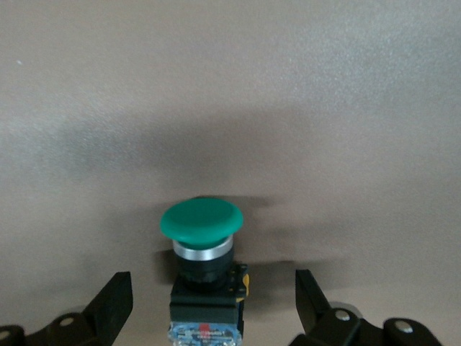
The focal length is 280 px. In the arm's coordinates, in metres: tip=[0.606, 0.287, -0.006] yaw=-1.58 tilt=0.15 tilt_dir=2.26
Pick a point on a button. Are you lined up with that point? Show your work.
Button: pixel (202, 270)
Where the gripper would land: (213, 275)
Gap right in the picture: about 0.001 m
Gap up in the picture: about 0.023 m
Picture right, in the arm's axes = (cos(yaw), sin(yaw)) = (cos(-1.58), sin(-1.58)) = (-0.009, -1.000)
Picture up, in the arm's axes = (-sin(yaw), cos(yaw)) = (1.000, -0.009)
Move = gap right * picture right + gap up * picture up = 0.001 * (-0.009, -1.000) + 0.023 * (1.000, -0.009) = (0.023, -0.001) m
Goal = tip + move = (0.606, 0.287) + (0.023, -0.001) = (0.629, 0.286) m
Length of the move = sqrt(0.023^2 + (-0.001)^2) = 0.023 m
Lined up (within 0.02 m)? 0.023 >= 0.02, so no
